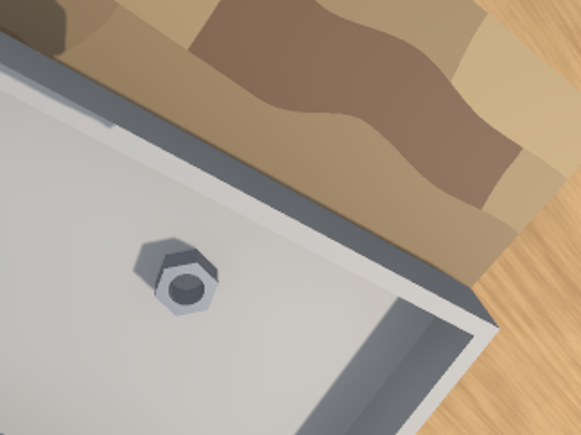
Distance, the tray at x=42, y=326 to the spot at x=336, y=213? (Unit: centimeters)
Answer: Approximately 11.2 cm
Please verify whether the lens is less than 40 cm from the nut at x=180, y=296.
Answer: Yes
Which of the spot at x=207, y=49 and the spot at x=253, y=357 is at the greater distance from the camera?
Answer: The spot at x=253, y=357
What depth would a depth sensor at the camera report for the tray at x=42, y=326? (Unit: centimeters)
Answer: Approximately 24.7 cm
